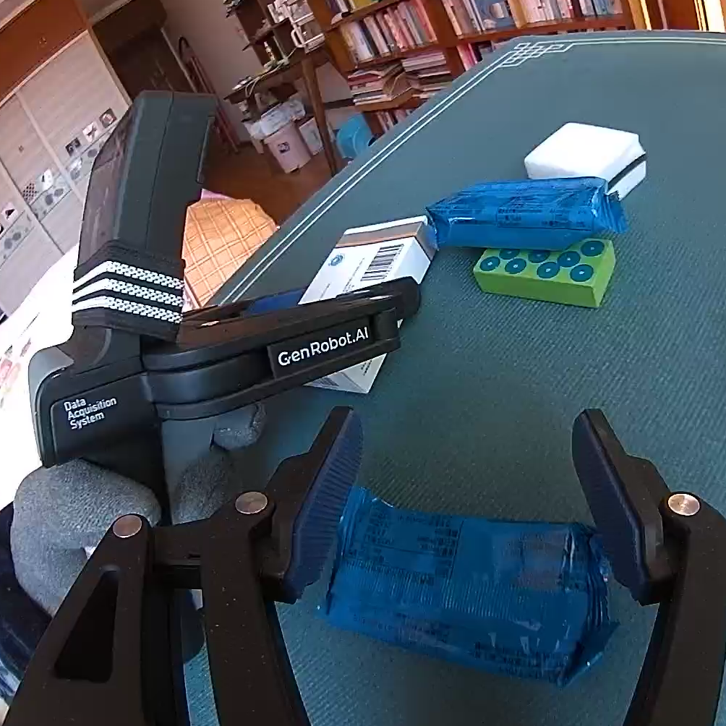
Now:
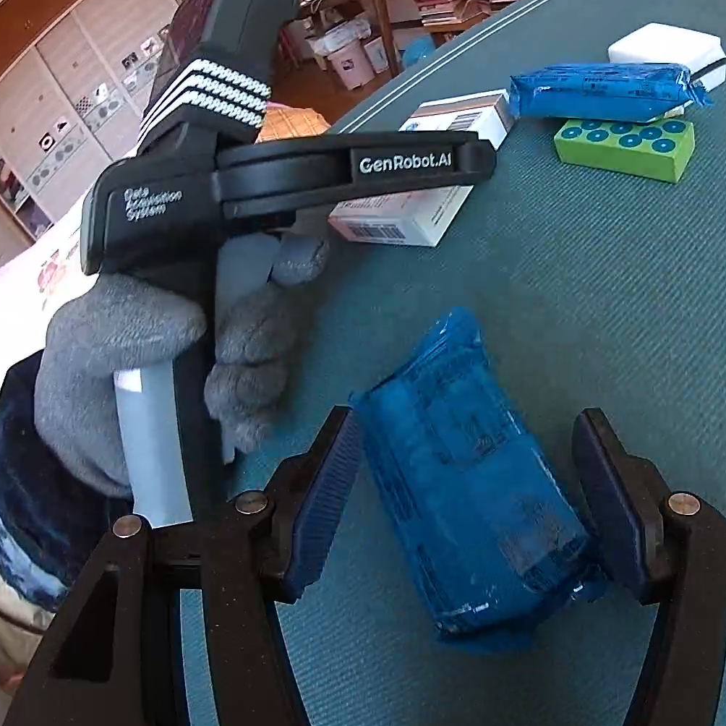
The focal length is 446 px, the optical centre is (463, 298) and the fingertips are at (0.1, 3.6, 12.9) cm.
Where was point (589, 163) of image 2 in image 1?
[510, 292]
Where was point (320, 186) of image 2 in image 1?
[243, 388]
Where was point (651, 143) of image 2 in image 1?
[569, 271]
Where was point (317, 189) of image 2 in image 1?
[241, 390]
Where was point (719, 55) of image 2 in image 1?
[637, 152]
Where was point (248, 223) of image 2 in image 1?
[182, 418]
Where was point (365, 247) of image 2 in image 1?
[303, 391]
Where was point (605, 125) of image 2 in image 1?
[523, 253]
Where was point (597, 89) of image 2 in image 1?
[511, 221]
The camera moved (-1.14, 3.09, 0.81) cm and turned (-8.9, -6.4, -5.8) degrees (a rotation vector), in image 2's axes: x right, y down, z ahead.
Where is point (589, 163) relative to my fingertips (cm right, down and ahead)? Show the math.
Match in image 1: (510, 292)
Lens distortion: too large to triangulate
Estimated depth ≈ 18.9 cm
Right of the camera ≈ 5.7 cm
Down from the camera ≈ -6.1 cm
Offset = (right, down, depth) − fingertips = (5.7, -6.1, 18.9) − (0.1, 3.6, 12.9) = (5.6, -9.7, 6.0) cm
Would the fingertips close on that exact spot? no
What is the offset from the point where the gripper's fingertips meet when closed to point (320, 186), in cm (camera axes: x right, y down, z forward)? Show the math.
Match in image 1: (243, 388)
Lens distortion: too large to triangulate
Estimated depth ≈ 11.4 cm
Right of the camera ≈ -3.9 cm
Down from the camera ≈ -3.0 cm
Offset = (right, down, depth) − fingertips = (-3.9, -3.0, 11.4) − (0.1, 3.6, 12.9) = (-4.0, -6.6, -1.5) cm
Would the fingertips close on that exact spot? no
